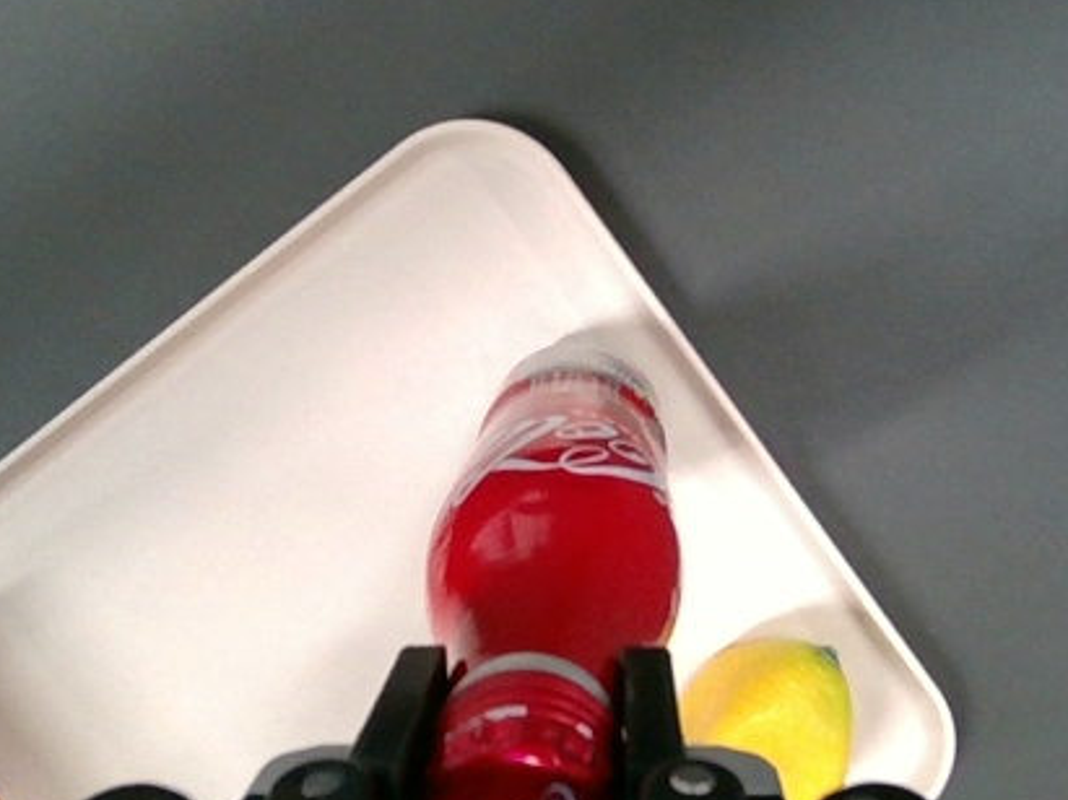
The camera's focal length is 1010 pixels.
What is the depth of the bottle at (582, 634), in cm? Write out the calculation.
Physical span ≈ 3.9 cm
Endpoints: (436, 630), (667, 637)
Apparent span = sqrt((667 - 436)^2 + (637 - 630)^2) = 231 px
Depth = focal length * physical span / apparent span = 1010 * 3.9 / 231 = 17.1 cm
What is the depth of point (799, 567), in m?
0.312
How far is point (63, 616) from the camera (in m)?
0.331
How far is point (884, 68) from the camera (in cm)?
29.1
